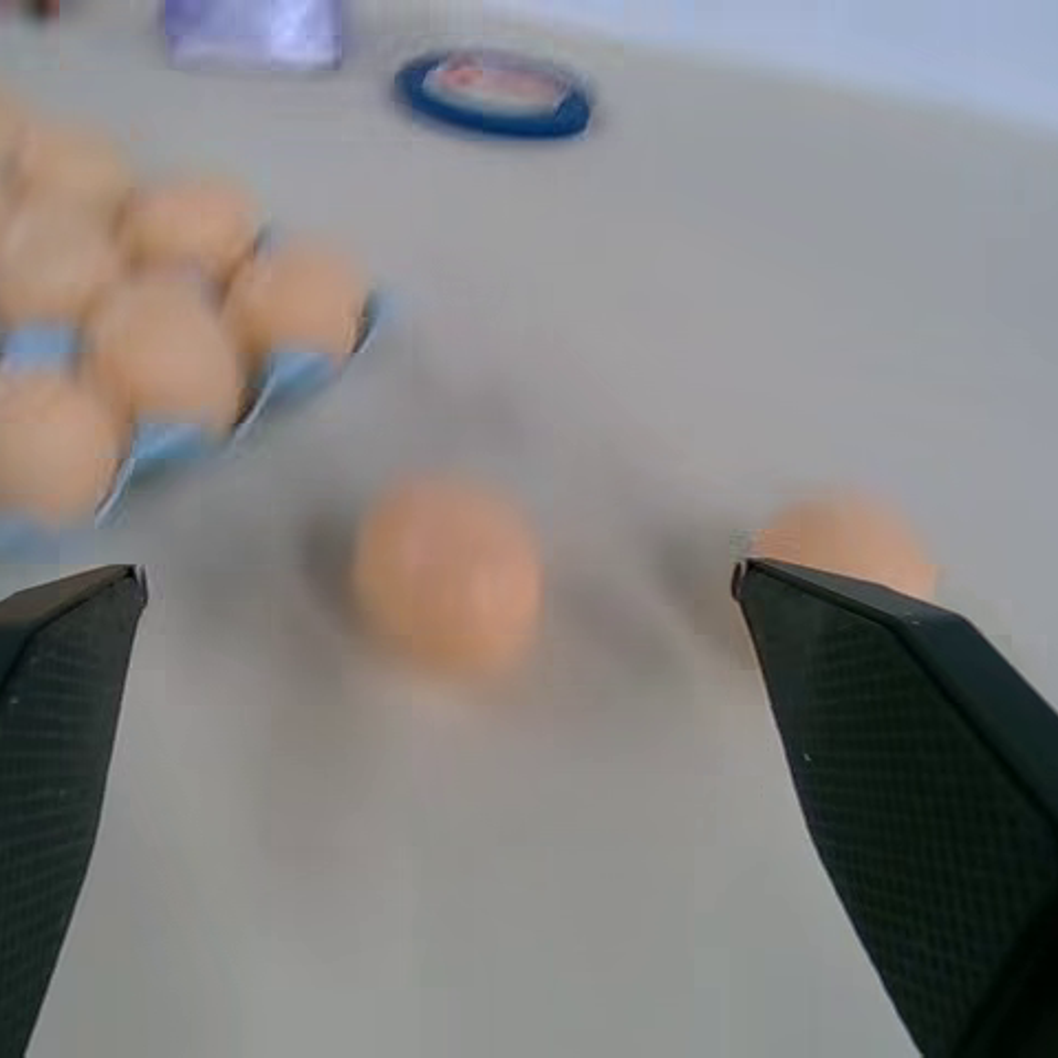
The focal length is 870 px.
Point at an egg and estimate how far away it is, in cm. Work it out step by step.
Pixel: (448, 578)
Edges: (434, 669), (461, 481)
Apparent size = √((461 − 434)² + (669 − 481)²) = 190 px
True size ≈ 4.2 cm
Distance from the camera = focal length × true size / apparent size = 870 × 4.2 / 190 = 19.2 cm
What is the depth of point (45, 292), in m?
0.242
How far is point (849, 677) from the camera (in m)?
0.080
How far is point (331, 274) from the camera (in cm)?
25.5
